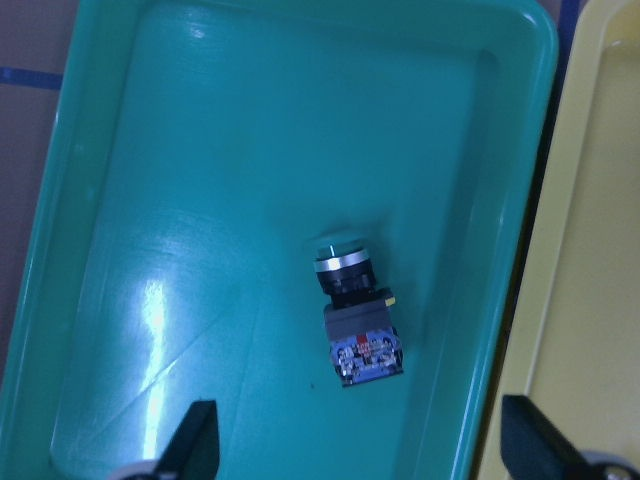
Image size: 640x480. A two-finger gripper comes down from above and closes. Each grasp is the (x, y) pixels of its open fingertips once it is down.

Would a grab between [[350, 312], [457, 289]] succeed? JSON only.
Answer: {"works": false, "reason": "finger_hits_object"}

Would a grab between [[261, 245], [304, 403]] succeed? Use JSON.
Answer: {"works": false, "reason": "misses"}

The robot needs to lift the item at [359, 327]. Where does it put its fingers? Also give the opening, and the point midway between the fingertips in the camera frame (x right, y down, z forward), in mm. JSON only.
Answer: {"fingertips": [[306, 316], [412, 297]], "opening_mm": 58, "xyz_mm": [20, 36, 251]}

